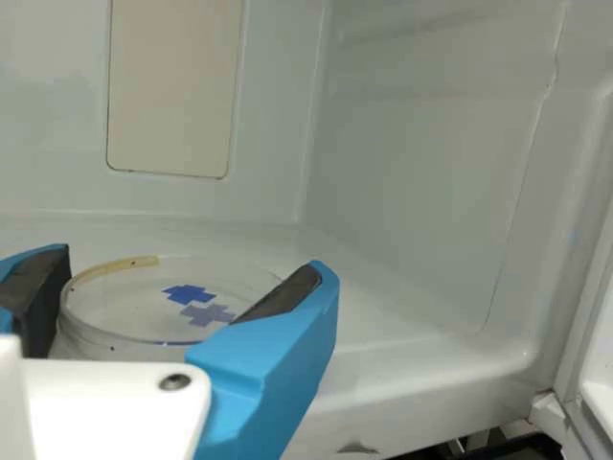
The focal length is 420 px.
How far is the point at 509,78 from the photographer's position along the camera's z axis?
0.212 m

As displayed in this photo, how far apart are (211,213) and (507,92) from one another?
23.7cm

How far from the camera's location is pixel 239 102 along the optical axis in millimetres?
340

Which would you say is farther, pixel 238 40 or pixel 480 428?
pixel 238 40

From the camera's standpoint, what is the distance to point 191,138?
331 millimetres

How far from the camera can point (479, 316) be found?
0.224 metres

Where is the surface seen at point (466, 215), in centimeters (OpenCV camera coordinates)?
(8.7, -0.8, 23.4)

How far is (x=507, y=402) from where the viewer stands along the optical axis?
20.1 cm

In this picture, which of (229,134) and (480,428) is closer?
(480,428)

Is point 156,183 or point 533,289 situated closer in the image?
point 533,289

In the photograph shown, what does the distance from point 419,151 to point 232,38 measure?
17.0cm

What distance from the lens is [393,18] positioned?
285 mm

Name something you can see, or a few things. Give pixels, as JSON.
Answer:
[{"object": "clear round petri dish", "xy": [119, 302]}]

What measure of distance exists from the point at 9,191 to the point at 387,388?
0.913 feet

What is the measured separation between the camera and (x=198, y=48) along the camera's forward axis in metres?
0.312

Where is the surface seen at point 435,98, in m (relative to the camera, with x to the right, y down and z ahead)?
(0.075, -0.080, 0.254)

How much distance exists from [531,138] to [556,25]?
5.1cm

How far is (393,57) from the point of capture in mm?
285
